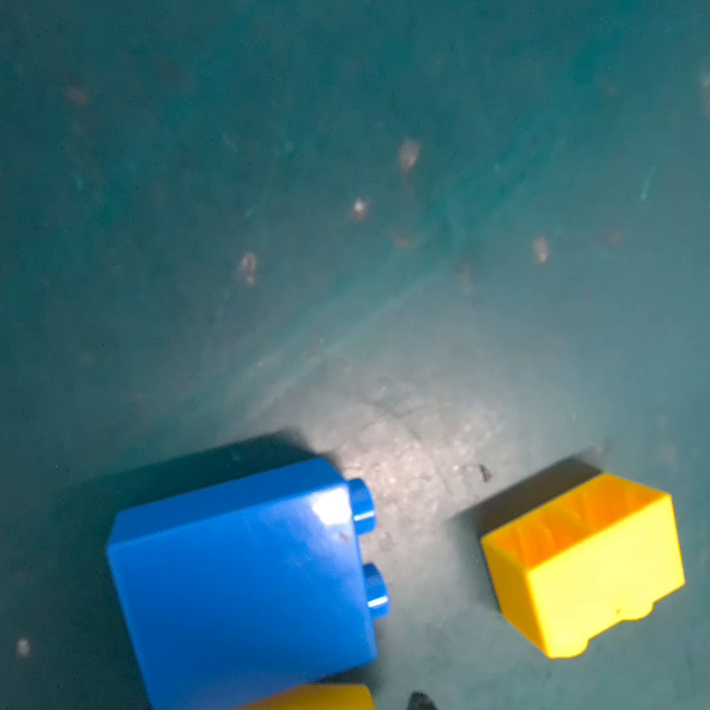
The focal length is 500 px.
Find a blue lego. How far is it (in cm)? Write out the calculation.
Pixel: (252, 594)
Edges: (128, 625), (361, 557)
Size in the image = √((361 - 128)² + (625 - 557)²) = 243 px
Physical size ≈ 3.8 cm
Distance = focal length · physical size / size in the image = 500 · 3.8 / 243 = 7.8 cm
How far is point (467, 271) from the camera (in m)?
0.09
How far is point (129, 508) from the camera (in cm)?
8.7
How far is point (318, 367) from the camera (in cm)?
9.0
